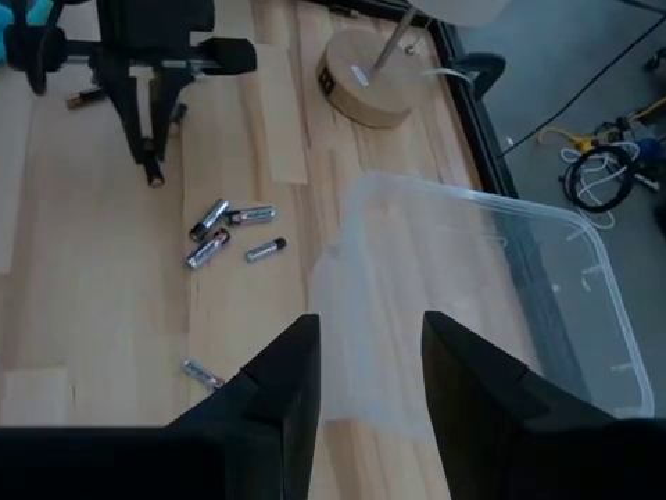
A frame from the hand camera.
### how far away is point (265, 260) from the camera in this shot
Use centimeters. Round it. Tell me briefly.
The distance between the lens and point (265, 260) is 44 cm.

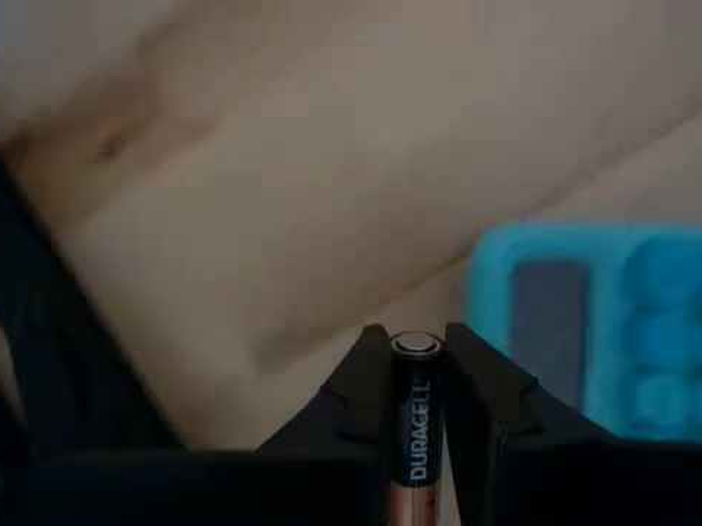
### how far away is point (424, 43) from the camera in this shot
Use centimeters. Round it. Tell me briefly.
The distance between the lens and point (424, 43) is 18 cm.

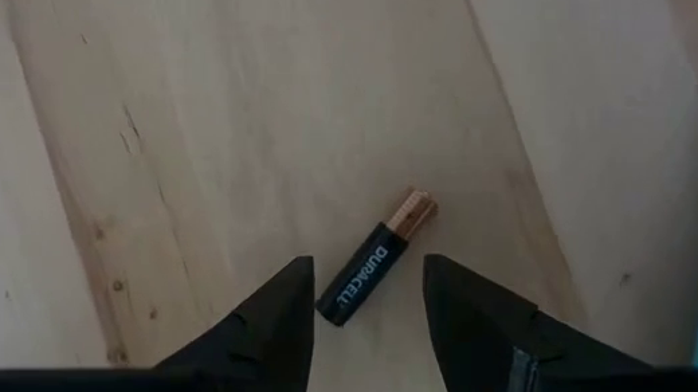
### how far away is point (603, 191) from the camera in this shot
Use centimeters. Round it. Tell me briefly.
The distance between the lens and point (603, 191) is 12 cm.

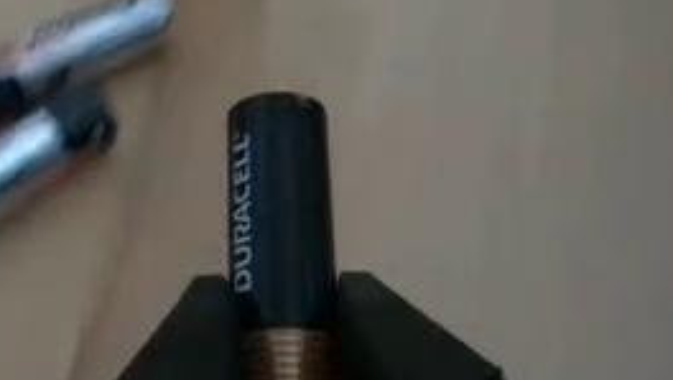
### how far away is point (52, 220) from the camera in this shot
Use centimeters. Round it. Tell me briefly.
The distance between the lens and point (52, 220) is 16 cm.

